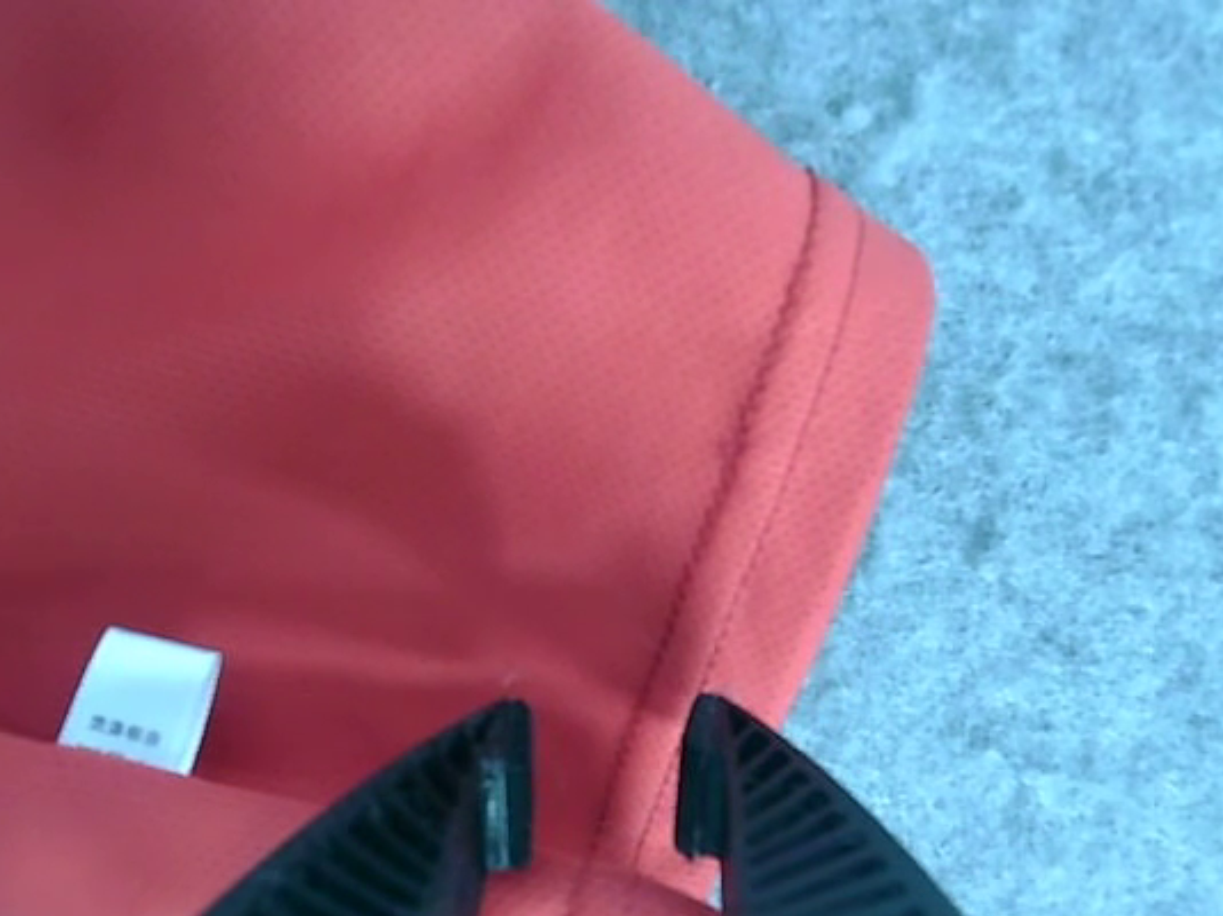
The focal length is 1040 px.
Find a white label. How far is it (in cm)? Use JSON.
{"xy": [140, 697], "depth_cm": 13.3}
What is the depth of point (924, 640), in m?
0.154
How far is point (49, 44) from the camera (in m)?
0.124
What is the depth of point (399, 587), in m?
0.135
